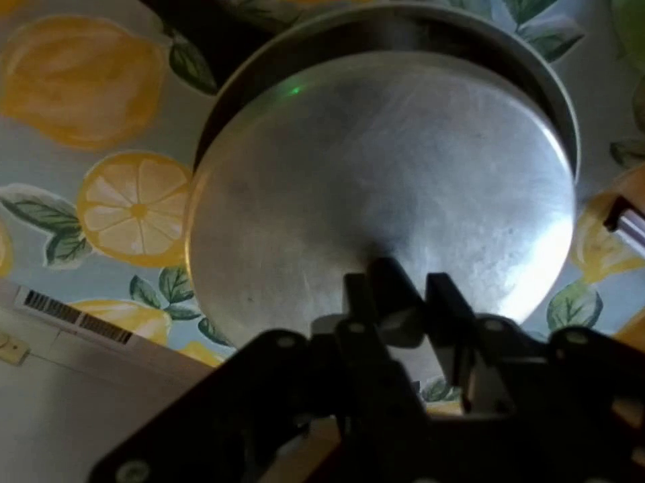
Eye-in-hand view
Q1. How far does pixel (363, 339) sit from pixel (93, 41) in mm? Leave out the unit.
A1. 191

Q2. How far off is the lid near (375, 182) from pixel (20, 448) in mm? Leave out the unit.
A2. 1416

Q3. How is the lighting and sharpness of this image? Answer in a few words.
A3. Dim, slightly blurry, with a bright reflection

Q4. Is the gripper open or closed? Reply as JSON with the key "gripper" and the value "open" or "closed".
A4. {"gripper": "closed"}

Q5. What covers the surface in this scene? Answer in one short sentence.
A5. The surface is covered with a cloth or covering printed with lemons and green leaves.

